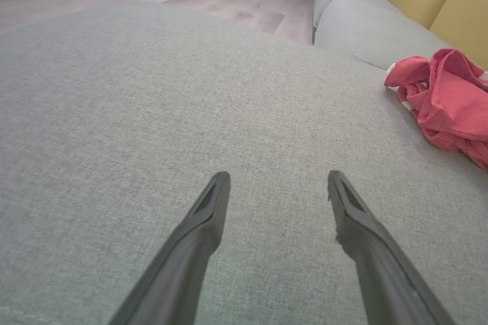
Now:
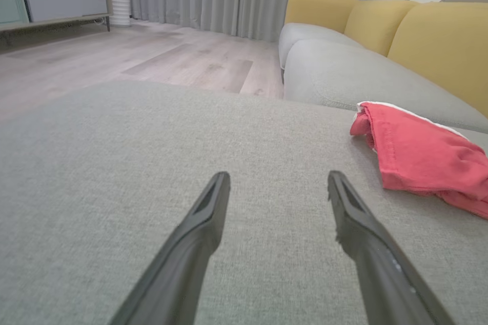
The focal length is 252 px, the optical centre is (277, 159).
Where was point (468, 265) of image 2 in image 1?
[476, 214]
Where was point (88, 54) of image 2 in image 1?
out of view
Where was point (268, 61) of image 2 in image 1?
[301, 18]
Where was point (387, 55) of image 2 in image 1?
[429, 27]
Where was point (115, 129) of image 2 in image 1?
[153, 40]
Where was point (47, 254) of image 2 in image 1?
[90, 128]
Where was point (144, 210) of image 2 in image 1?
[179, 110]
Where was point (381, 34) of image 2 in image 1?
[427, 4]
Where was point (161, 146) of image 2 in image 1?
[196, 61]
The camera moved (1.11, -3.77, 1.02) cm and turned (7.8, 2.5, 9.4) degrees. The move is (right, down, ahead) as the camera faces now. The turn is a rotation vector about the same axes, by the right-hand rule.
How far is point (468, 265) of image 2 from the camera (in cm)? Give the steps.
In image 1: (476, 214)
Lens distortion: too large to triangulate
Depth by eye ~ 19.2 cm
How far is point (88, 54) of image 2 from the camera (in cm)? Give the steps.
In image 1: out of view, so can't triangulate
Depth by eye ~ 168.3 cm
